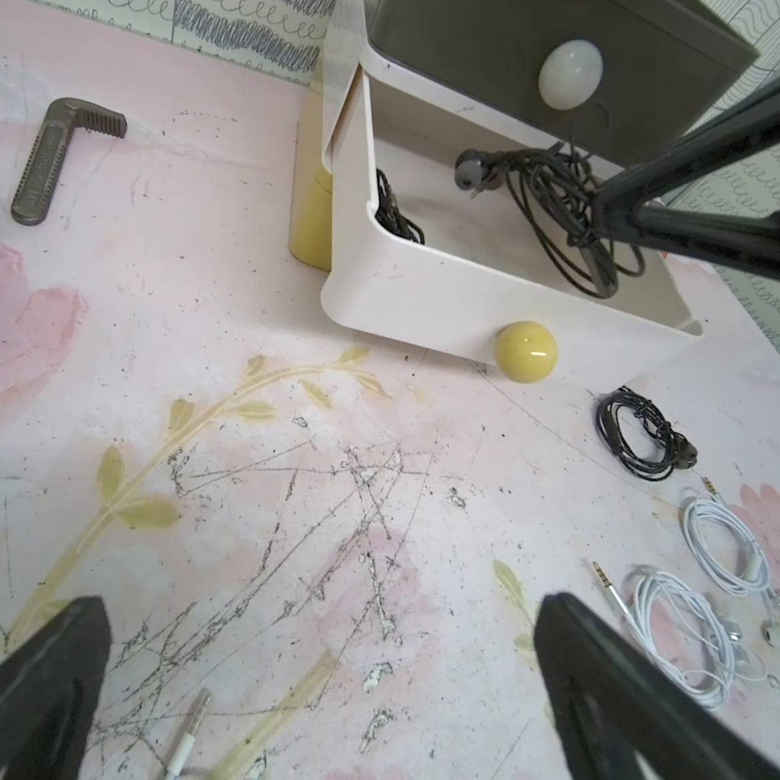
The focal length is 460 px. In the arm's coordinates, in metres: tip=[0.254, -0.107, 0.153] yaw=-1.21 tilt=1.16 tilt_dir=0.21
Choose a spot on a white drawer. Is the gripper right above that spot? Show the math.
White drawer: at (436, 294)
Going straight down, the gripper lands at: (218, 686)
Offset right in the image: about 0.064 m
Offset up in the image: about 0.136 m
Image right, in the arm's axes = (cos(yaw), sin(yaw)) = (cos(-1.21), sin(-1.21)) = (0.353, -0.936)
Image up, in the arm's axes = (-sin(yaw), cos(yaw)) = (0.936, 0.353)
Move = offset right * image right + offset up * image up = 0.064 * (0.353, -0.936) + 0.136 * (0.936, 0.353) = (0.150, -0.012) m
Goal = tip + move = (0.254, -0.107) + (0.150, -0.012) = (0.404, -0.119) m
Distance to move = sqrt(0.150^2 + (-0.012)^2) = 0.150 m
Lined up (within 0.02 m)? 0.150 >= 0.02, so no
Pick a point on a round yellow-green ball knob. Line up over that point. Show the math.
Round yellow-green ball knob: at (527, 345)
Going straight down, the gripper lands at: (218, 686)
Offset right in the image: about 0.111 m
Offset up in the image: about 0.123 m
Image right, in the arm's axes = (cos(yaw), sin(yaw)) = (cos(-1.21), sin(-1.21)) = (0.353, -0.936)
Image up, in the arm's axes = (-sin(yaw), cos(yaw)) = (0.936, 0.353)
Move = offset right * image right + offset up * image up = 0.111 * (0.353, -0.936) + 0.123 * (0.936, 0.353) = (0.154, -0.060) m
Goal = tip + move = (0.254, -0.107) + (0.154, -0.060) = (0.408, -0.167) m
Distance to move = sqrt(0.154^2 + (-0.060)^2) = 0.165 m
Lined up before moving (within 0.02 m)? 0.165 >= 0.02, so no
